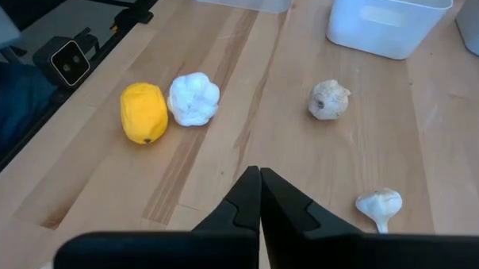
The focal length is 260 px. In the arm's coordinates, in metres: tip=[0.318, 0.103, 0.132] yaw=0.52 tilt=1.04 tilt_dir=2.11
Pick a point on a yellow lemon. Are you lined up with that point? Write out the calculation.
Yellow lemon: pixel (143, 110)
Going straight down, the gripper lands at: (255, 256)
Gap right in the image ≈ -0.106 m
Gap up in the image ≈ 0.122 m
Image right, in the arm's axes = (cos(yaw), sin(yaw)) = (cos(0.52), sin(0.52)) = (0.868, 0.497)
Image up, in the arm's axes = (-sin(yaw), cos(yaw)) = (-0.497, 0.868)
Move = gap right · image right + gap up · image up = -0.106 · (0.868, 0.497) + 0.122 · (-0.497, 0.868) = (-0.153, 0.053) m
New position = tip + move = (0.318, 0.103) + (-0.153, 0.053) = (0.165, 0.156) m
Distance to move = √((-0.153)² + 0.053²) = 0.162 m
Lined up (within 0.02 m)? 0.162 ≥ 0.02, so no
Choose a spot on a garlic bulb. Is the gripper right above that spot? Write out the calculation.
Garlic bulb: pixel (328, 100)
Going straight down, the gripper lands at: (255, 256)
Gap right in the image ≈ 0.083 m
Gap up in the image ≈ 0.146 m
Image right, in the arm's axes = (cos(yaw), sin(yaw)) = (cos(0.52), sin(0.52)) = (0.868, 0.497)
Image up, in the arm's axes = (-sin(yaw), cos(yaw)) = (-0.497, 0.868)
Move = gap right · image right + gap up · image up = 0.083 · (0.868, 0.497) + 0.146 · (-0.497, 0.868) = (-0.001, 0.168) m
New position = tip + move = (0.318, 0.103) + (-0.001, 0.168) = (0.317, 0.271) m
Distance to move = √((-0.001)² + 0.168²) = 0.168 m
Lined up (within 0.02 m)? 0.168 ≥ 0.02, so no
